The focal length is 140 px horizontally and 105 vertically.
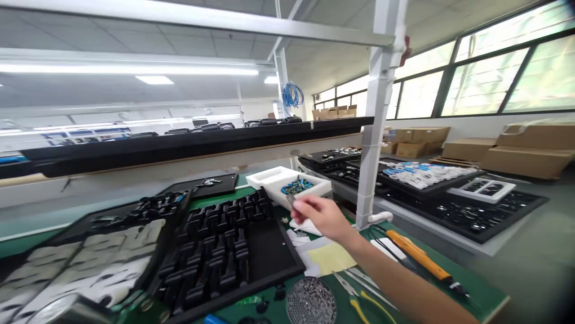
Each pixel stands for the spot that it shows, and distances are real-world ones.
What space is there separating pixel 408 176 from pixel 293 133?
809 millimetres

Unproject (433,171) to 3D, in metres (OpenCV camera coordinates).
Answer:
(0.793, 0.057, 0.777)

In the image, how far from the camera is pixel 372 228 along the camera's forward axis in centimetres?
55.0

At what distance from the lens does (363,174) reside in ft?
1.499

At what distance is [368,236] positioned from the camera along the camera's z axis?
0.539 m

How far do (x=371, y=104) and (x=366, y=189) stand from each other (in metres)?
0.341

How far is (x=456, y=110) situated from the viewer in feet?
8.710

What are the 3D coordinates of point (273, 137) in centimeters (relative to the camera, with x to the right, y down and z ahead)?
(-3.9, -7.7, 30.9)

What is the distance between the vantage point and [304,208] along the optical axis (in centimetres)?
25.2

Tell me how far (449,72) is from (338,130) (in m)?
3.414

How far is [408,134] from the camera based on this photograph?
3245 millimetres

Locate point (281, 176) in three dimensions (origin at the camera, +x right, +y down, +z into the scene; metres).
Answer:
(-0.077, 0.129, 1.068)

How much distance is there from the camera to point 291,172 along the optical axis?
111.9 cm

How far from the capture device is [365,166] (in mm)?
442

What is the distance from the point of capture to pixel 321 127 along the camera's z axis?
0.316 metres

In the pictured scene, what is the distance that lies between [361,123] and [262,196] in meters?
0.689
